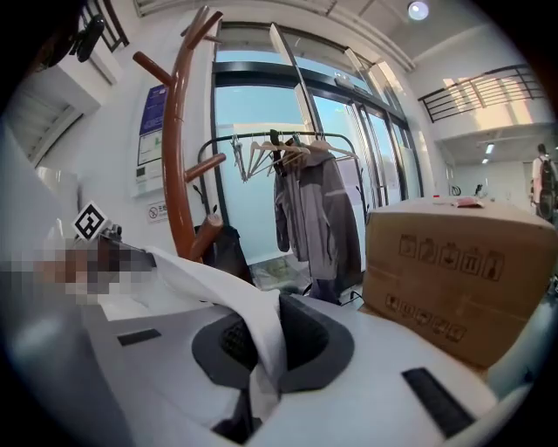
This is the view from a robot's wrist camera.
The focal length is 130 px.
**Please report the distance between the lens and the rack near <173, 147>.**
138 mm

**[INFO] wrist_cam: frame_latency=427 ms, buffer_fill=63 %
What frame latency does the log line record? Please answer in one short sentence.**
The recorded frame latency is 427 ms.

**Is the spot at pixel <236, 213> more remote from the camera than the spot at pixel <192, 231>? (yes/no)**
yes

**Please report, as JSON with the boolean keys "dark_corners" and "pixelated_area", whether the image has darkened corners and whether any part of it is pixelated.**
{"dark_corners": true, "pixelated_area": true}

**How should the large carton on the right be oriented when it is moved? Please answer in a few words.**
Keep it upright and level.

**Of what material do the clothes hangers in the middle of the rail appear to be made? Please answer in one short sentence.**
They appear to be made of wood.

